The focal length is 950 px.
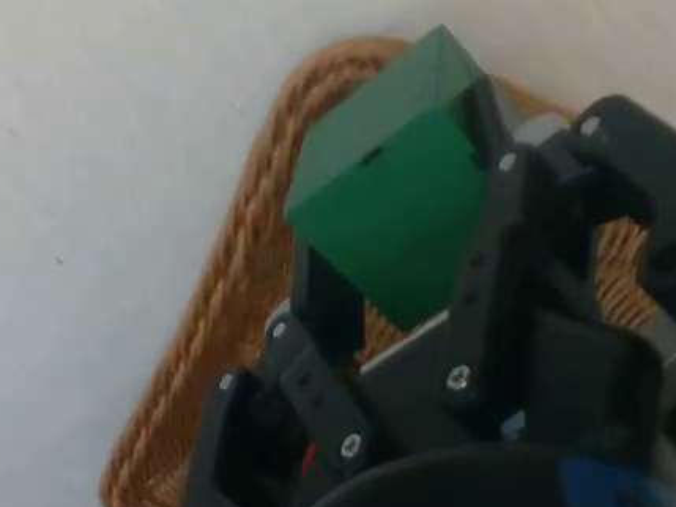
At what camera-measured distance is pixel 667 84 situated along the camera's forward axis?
39.3 cm

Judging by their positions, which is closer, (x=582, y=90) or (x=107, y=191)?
(x=582, y=90)

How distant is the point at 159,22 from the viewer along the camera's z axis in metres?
0.397

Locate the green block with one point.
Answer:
(396,194)

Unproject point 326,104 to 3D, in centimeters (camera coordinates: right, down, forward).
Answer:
(-0.4, -5.3, 34.5)

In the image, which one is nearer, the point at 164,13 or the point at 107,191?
the point at 164,13

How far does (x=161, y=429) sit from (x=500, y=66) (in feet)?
0.729

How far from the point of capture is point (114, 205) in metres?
0.446

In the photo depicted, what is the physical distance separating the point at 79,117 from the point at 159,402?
13.2 centimetres

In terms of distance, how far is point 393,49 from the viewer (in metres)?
0.334

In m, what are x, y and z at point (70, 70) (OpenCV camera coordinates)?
(-0.115, -0.078, 0.411)

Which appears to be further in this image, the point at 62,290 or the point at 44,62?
the point at 62,290

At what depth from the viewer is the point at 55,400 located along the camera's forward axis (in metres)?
0.519

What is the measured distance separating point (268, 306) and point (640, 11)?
199mm

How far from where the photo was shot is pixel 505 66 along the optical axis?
394mm

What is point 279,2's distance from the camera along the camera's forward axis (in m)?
0.388

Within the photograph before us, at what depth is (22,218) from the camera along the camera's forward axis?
455 millimetres

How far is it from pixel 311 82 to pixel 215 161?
101mm
